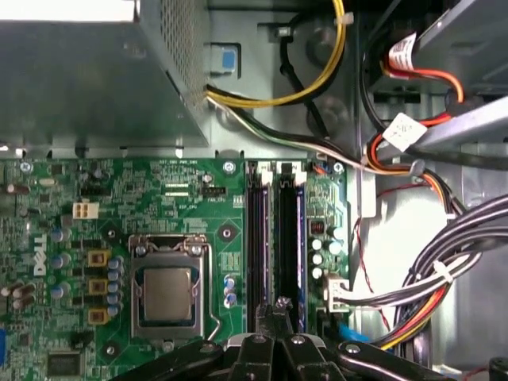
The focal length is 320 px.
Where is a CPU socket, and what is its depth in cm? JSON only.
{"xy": [167, 262], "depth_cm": 20.1}
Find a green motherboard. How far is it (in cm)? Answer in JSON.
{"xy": [128, 255], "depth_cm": 20.3}
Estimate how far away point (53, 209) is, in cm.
20.4
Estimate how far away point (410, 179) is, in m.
0.228
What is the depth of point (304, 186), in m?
0.191
